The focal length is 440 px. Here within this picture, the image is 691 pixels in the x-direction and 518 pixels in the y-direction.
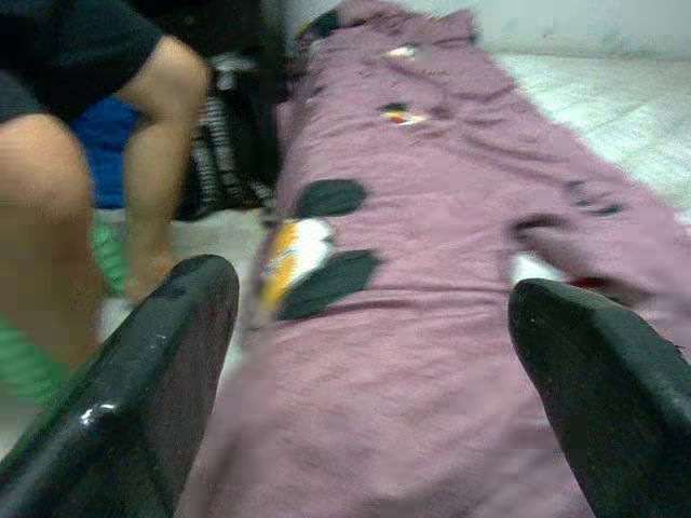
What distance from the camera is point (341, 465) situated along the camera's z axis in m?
0.229

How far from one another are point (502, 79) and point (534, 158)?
42.9 centimetres

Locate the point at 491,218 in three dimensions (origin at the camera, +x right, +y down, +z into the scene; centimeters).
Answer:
(15.4, -4.0, 46.7)

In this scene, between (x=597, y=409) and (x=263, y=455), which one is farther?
(x=263, y=455)

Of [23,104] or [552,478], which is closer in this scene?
[552,478]

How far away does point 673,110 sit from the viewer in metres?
0.899

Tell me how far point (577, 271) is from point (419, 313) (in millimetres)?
110

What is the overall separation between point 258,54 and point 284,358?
96.3cm

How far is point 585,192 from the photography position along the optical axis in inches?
19.75

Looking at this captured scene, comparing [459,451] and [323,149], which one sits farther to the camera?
[323,149]

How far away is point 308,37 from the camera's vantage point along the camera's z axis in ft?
4.214

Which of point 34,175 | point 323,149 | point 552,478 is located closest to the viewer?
point 552,478

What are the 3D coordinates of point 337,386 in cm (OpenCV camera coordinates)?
(-0.6, 7.9, 26.6)

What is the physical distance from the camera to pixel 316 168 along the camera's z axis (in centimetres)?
59.5

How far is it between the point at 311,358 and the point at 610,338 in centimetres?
24.1

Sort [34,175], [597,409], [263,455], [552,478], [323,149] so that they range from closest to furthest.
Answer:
[597,409] → [552,478] → [263,455] → [34,175] → [323,149]

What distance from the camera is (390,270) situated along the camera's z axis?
373 millimetres

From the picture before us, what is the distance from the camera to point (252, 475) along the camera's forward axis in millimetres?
257

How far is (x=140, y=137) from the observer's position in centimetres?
82.4

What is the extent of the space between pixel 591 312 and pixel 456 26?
136.7 centimetres

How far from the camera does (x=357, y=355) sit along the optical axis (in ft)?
0.938

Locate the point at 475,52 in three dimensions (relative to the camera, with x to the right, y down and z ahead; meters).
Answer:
(0.338, -0.536, 1.150)

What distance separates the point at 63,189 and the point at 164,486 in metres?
0.479
